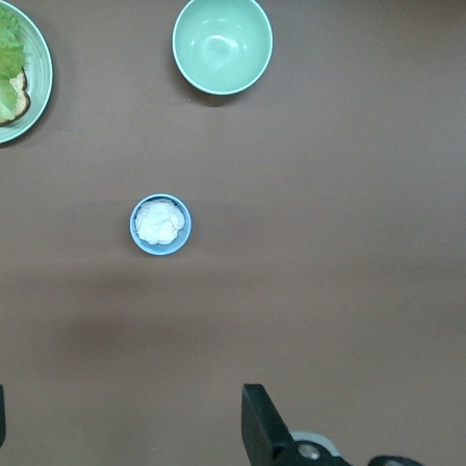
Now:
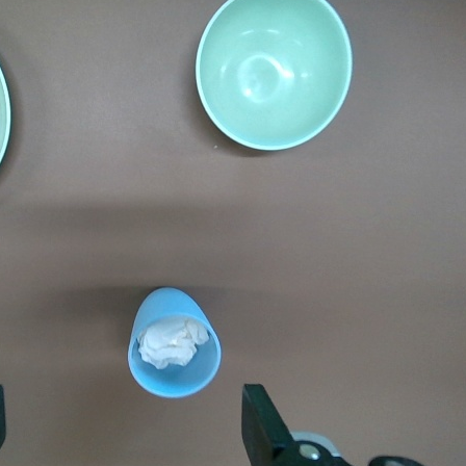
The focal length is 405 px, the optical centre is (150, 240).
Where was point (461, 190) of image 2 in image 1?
[361, 129]
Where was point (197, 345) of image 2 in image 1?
[177, 230]
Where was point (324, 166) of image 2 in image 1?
[264, 113]
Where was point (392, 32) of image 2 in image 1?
[304, 22]
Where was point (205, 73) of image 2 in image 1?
[179, 46]
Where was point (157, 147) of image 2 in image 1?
[149, 100]
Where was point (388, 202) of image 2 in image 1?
[311, 137]
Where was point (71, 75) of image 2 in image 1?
[91, 52]
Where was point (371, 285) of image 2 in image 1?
[304, 198]
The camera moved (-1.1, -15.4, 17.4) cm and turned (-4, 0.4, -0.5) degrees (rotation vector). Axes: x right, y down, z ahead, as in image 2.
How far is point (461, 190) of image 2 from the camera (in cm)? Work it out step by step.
Match in image 1: (361, 129)
Lens distortion: small
Corrected for the turn = (361, 129) rotated by (4, -0.4, 0.5) degrees = (363, 100)
Disparity in x = 363 - 461 = -98 px
Pixels from centre = 363 - 150 = 213 px
Depth = (focal length * move right - pixels from centre * move ahead) / disparity = (405 * (-1.1) - 213 * 17.4) / (-98) = (-445.5 - 3706.2) / (-98) = -4151.7 / (-98) = 42.4 cm
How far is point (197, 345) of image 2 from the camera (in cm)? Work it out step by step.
Match in image 1: (177, 230)
Lens distortion: small
Corrected for the turn = (177, 230) rotated by (4, -0.4, 0.5) degrees = (174, 202)
Disparity in y = 202 - 345 = -143 px
Pixels from centre = 202 - 240 = -38 px
Depth = (focal length * move down - pixels from centre * move ahead) / disparity = (405 * (-15.4) - (-38) * 17.4) / (-143) = (-6237 - (-661.2)) / (-143) = -5575.8 / (-143) = 39.0 cm
